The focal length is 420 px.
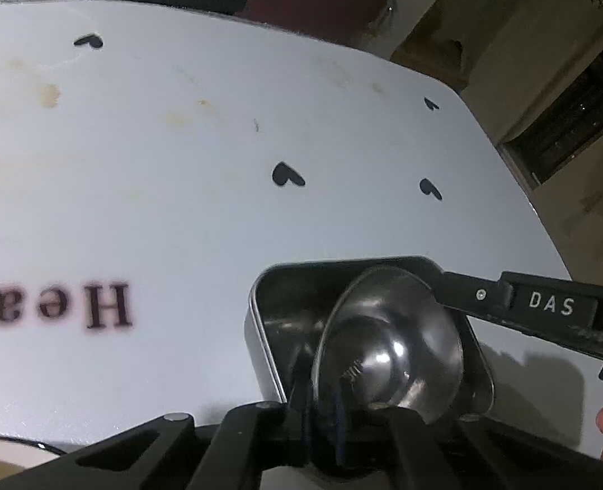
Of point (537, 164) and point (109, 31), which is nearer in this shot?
point (109, 31)

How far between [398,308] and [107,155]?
0.20 meters

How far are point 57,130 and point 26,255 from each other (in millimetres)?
103

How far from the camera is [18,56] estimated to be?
0.880 ft

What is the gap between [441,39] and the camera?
2539 millimetres

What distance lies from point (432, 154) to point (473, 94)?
101.21 inches

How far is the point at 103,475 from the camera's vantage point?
0.07m

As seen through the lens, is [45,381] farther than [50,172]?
No

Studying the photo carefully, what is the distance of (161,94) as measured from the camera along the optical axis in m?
0.31

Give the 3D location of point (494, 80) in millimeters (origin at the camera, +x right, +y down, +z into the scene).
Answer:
(1263, -1141, 2447)

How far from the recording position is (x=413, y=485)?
65 millimetres

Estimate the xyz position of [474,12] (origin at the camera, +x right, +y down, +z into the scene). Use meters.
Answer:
(1.120, -1.609, 2.347)

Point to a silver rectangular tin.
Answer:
[265,329]

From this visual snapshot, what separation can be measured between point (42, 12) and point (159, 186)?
27.0 centimetres

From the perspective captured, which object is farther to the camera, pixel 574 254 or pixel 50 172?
pixel 574 254

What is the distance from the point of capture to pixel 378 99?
471 millimetres

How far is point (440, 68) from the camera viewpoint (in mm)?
2465

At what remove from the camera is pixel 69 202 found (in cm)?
22.1
